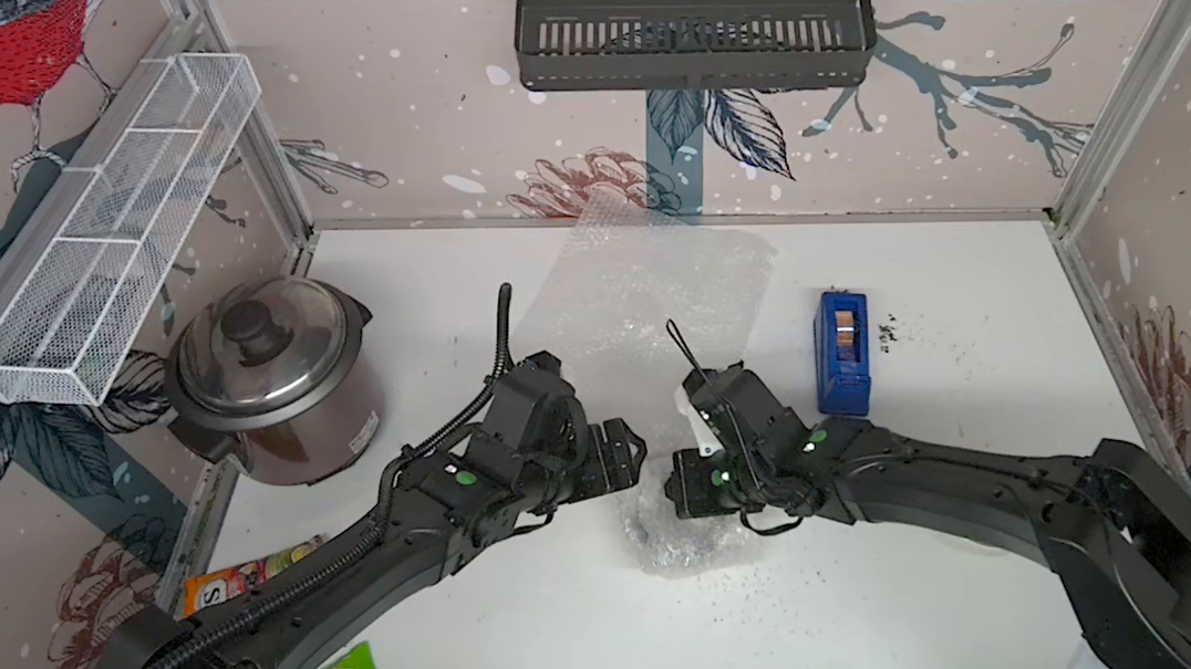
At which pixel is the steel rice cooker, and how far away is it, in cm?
(273, 377), 86.6 cm
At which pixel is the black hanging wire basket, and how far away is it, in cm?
(614, 35), 108.3 cm
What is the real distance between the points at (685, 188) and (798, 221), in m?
0.19
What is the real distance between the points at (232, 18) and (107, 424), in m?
0.51
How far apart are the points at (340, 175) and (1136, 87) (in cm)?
112.6
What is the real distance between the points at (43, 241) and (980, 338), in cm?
107.6
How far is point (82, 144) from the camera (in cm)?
81.0
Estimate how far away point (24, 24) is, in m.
0.76
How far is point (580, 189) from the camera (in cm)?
124.0
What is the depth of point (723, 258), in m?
1.19
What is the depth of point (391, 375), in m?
1.07
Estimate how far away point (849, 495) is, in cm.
62.5
